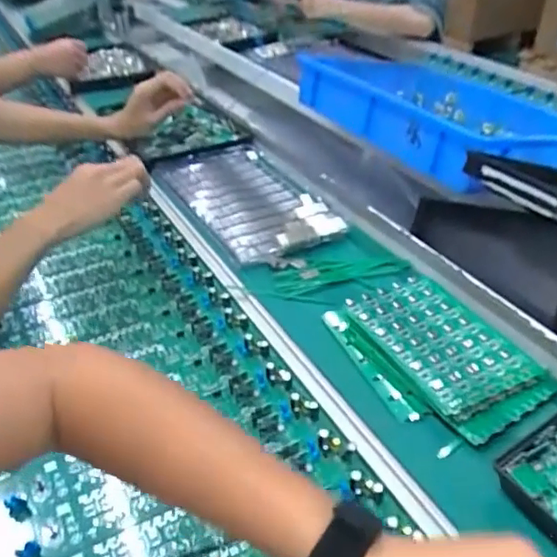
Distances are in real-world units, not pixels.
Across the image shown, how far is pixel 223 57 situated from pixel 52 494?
1.23 meters

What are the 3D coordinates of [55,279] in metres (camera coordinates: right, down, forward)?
(-0.278, 0.001, 0.733)

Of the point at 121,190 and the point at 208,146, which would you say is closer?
the point at 121,190

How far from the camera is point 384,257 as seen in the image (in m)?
0.71

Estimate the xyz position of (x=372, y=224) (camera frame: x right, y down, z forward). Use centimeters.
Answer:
(12.1, -7.0, 76.0)

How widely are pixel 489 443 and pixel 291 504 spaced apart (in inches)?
10.32

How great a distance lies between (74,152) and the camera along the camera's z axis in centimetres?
102.6

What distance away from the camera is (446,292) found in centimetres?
63.3

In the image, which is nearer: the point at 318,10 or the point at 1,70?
the point at 1,70

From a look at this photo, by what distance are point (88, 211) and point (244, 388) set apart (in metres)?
0.27

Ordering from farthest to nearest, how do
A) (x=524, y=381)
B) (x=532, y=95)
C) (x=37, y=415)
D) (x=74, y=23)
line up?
1. (x=74, y=23)
2. (x=532, y=95)
3. (x=524, y=381)
4. (x=37, y=415)

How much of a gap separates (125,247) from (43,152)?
382mm

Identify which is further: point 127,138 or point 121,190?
point 127,138

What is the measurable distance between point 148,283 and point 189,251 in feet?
0.24

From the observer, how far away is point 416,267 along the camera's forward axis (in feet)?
2.27

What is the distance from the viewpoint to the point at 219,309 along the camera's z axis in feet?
2.14

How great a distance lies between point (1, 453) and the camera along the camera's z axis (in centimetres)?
31.2

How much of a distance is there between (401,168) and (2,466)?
73.2 centimetres

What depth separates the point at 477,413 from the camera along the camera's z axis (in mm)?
508

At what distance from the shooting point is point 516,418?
50.9 centimetres

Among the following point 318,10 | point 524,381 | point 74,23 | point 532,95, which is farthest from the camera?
point 74,23

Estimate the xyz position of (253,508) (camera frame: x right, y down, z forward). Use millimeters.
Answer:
(-13, 115, 293)

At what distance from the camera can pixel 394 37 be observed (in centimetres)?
178.3
